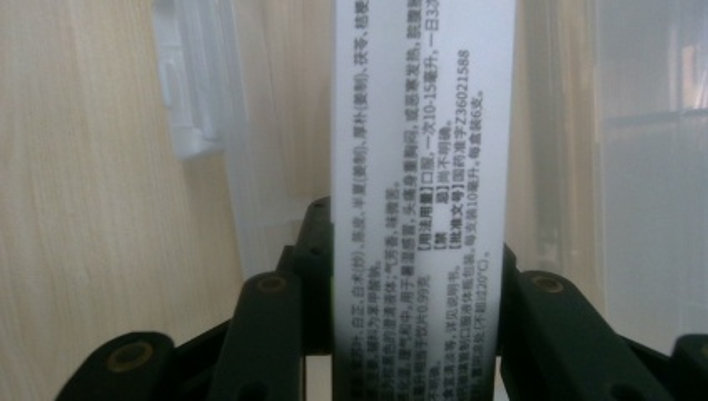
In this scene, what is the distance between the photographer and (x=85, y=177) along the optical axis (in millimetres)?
213

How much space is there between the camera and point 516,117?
233mm

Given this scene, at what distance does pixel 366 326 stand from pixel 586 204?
9.34 inches

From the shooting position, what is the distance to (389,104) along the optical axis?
64mm

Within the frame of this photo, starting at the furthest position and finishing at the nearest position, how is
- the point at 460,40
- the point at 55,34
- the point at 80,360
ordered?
the point at 80,360 → the point at 55,34 → the point at 460,40

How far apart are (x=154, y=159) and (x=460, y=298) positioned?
0.206 metres

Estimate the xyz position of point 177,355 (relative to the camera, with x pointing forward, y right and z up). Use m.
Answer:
(0.066, -0.032, -0.028)

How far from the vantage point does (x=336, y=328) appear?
71 mm

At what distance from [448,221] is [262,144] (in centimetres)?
17.4

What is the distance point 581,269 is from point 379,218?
248mm

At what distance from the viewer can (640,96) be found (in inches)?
9.45

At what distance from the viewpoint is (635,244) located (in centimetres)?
25.5

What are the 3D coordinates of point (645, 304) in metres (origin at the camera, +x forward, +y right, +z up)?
(0.263, 0.213, -0.076)

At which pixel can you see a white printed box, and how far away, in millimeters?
(418,167), 65 millimeters

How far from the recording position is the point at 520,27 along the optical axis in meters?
0.226

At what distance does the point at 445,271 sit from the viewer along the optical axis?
68mm

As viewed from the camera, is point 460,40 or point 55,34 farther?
point 55,34

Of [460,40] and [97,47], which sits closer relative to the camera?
[460,40]
